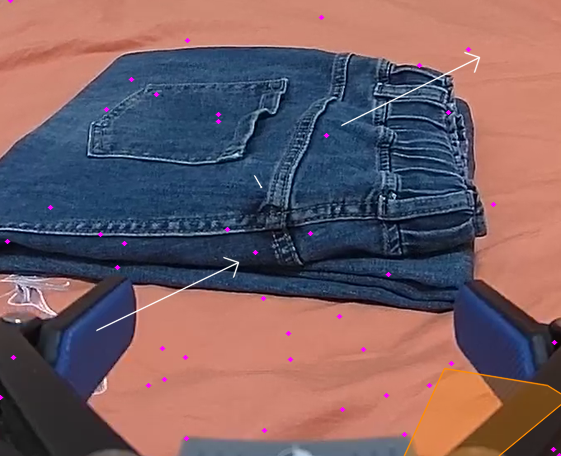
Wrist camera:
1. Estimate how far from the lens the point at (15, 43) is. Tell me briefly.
Approximately 0.602 meters.
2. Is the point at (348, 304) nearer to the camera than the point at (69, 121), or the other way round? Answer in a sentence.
The point at (348, 304) is nearer.
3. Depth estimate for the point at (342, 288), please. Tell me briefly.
Roughly 0.326 meters from the viewpoint.
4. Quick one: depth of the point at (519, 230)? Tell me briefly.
Roughly 0.352 meters.
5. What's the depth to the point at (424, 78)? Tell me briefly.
Roughly 0.420 meters from the viewpoint.
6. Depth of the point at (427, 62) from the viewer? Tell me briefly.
Close to 0.542 meters.
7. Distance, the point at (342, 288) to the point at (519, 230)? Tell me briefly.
0.118 meters
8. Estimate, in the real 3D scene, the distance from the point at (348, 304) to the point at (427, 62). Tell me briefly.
Straight line: 0.312 meters.
